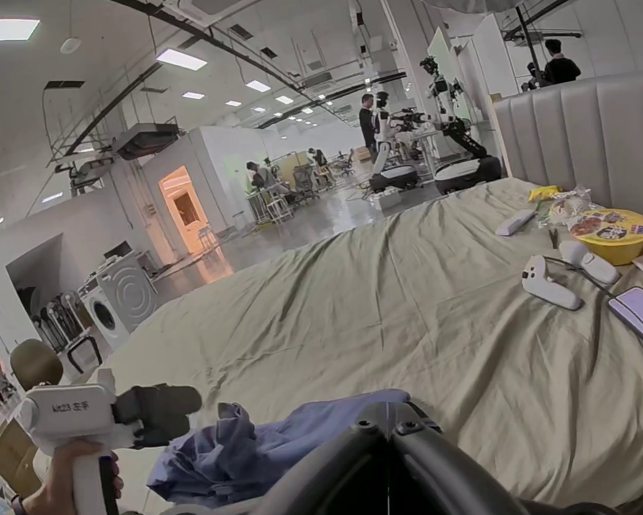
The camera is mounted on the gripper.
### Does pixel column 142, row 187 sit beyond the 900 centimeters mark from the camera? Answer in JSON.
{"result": false}

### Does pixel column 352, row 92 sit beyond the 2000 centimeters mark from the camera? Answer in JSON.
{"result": false}

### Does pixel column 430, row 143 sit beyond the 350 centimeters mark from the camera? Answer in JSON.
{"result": true}

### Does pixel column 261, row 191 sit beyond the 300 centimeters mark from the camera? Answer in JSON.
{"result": true}

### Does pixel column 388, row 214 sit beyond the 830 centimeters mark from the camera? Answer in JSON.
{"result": false}

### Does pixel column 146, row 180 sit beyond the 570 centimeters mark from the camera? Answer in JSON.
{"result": true}

